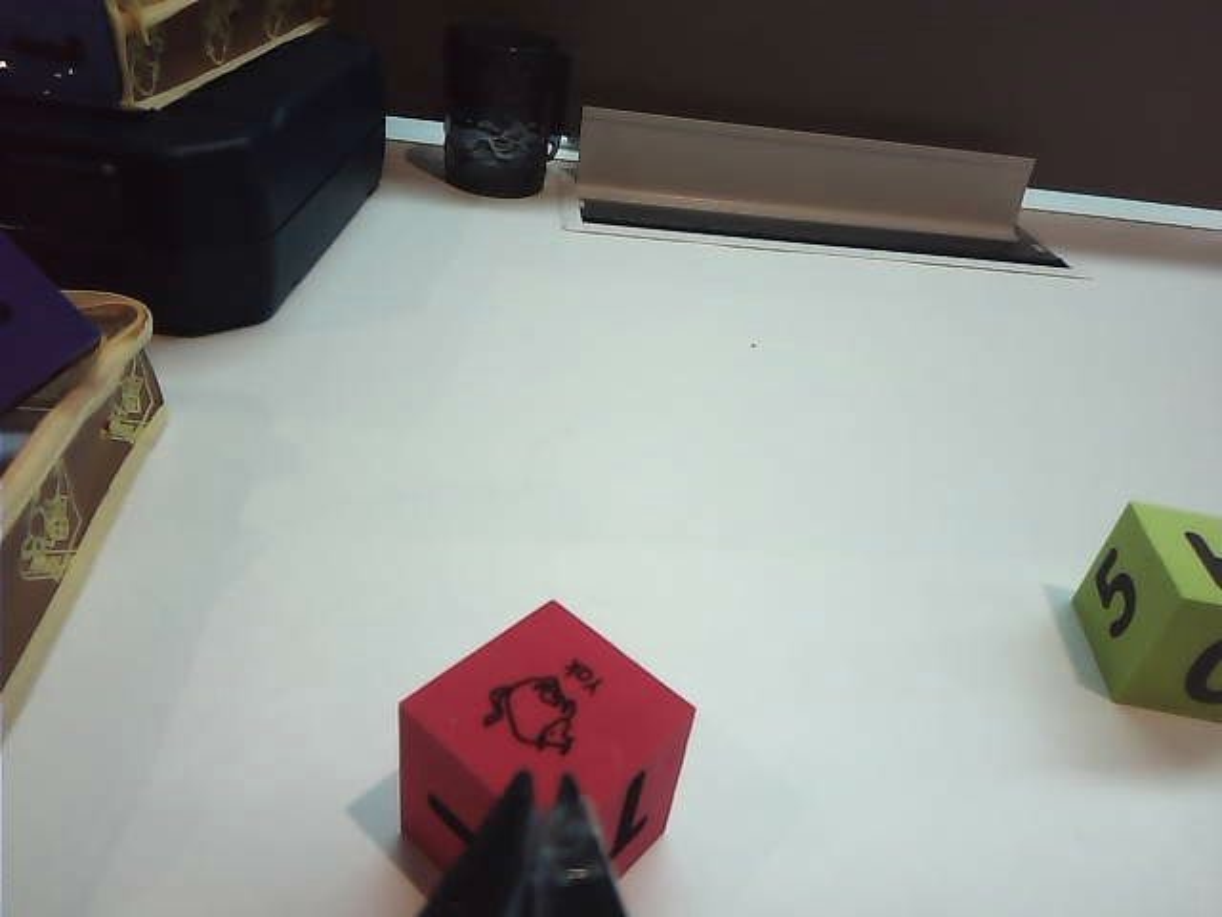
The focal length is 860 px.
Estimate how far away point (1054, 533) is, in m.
0.375
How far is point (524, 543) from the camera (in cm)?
32.5
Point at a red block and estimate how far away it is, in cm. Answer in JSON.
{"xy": [545, 702], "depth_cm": 20.2}
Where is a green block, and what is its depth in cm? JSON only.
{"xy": [1148, 600], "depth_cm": 28.8}
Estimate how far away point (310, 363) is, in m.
0.410
